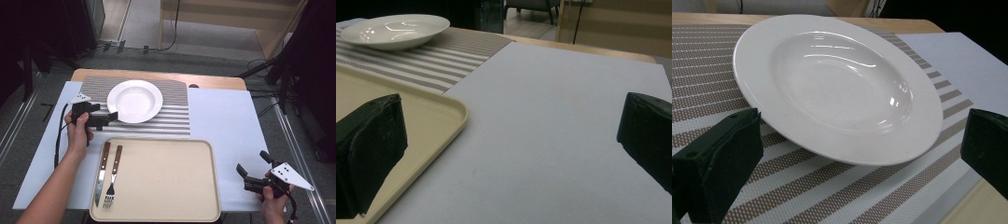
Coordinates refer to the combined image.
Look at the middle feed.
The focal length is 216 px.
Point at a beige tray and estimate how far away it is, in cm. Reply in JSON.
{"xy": [430, 116], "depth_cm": 25.1}
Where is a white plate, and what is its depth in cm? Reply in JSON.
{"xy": [395, 31], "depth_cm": 50.4}
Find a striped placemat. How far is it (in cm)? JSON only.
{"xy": [450, 53], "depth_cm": 41.5}
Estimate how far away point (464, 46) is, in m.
0.454
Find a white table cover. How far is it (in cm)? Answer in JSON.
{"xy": [563, 135], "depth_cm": 22.8}
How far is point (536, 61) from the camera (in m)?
0.389
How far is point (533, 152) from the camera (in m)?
0.210
